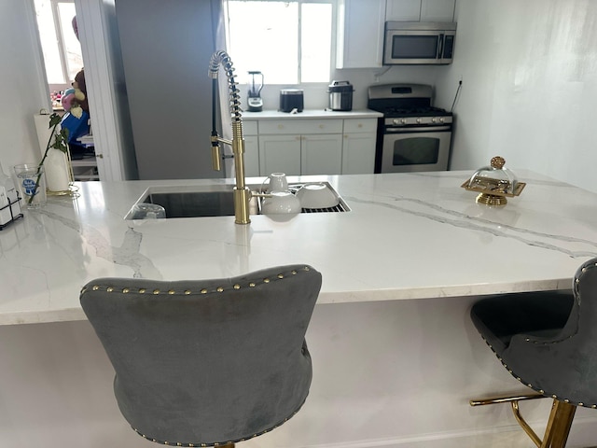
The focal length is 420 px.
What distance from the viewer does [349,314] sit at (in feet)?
4.72

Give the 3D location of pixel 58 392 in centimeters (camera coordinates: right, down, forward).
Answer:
(-80, 56, 141)

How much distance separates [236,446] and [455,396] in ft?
2.79

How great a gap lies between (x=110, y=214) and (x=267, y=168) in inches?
110

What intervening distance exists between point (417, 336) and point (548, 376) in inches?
19.2

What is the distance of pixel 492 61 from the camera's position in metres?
3.54

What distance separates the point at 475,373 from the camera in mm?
1596

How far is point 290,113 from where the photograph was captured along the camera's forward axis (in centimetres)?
429

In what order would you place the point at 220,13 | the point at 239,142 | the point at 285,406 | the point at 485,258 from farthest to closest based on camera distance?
the point at 220,13
the point at 239,142
the point at 485,258
the point at 285,406

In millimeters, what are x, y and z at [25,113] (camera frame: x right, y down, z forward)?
(-1065, -432, 1649)

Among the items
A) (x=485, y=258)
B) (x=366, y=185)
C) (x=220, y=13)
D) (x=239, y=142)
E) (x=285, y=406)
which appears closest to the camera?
(x=285, y=406)

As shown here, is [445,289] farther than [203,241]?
No

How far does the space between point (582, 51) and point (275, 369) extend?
287 centimetres

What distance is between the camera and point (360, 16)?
13.6 ft

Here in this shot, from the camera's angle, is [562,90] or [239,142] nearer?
[239,142]

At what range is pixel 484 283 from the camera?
1.03 meters

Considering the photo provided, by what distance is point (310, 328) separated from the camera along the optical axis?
1441 mm

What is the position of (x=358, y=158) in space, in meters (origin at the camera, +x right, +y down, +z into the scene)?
(0.61, -0.66, 4.27)

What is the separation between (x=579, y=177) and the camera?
8.88 feet

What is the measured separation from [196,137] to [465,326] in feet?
7.51

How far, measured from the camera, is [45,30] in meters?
5.30

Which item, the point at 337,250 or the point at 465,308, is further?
the point at 465,308

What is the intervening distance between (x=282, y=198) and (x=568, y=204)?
108cm
